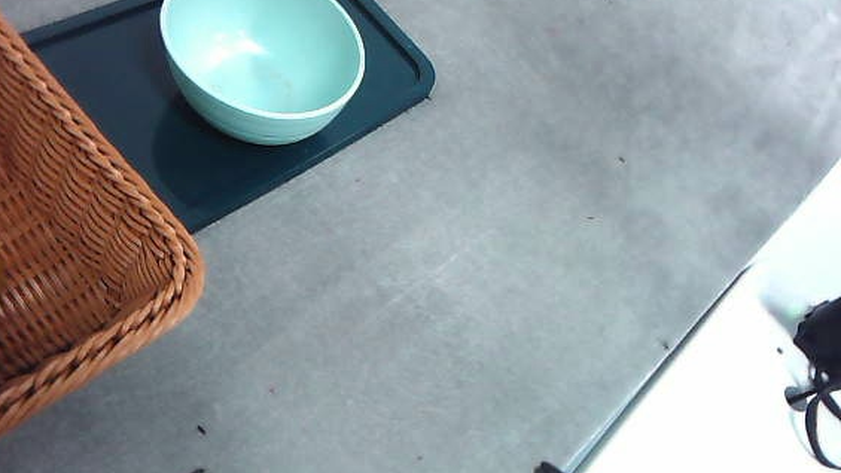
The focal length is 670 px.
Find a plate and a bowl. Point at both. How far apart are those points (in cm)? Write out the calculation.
Plate: at (113, 78), depth ~ 42.6 cm
Bowl: at (262, 54), depth ~ 45.9 cm
Offset in the image plane ~ 9.2 cm
Depth offset = 45.9 - 42.6 = 3.3 cm
Distance = sqrt(offset in the image plane**2 + depth offset**2) = sqrt(9.2**2 + 3.3**2) = 9.8 cm
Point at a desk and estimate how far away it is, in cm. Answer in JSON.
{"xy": [454, 308], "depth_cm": 43.5}
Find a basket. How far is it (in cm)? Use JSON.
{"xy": [69, 250], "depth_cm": 36.4}
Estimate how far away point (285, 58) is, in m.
0.458
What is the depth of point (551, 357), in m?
0.442
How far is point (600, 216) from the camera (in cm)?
50.9
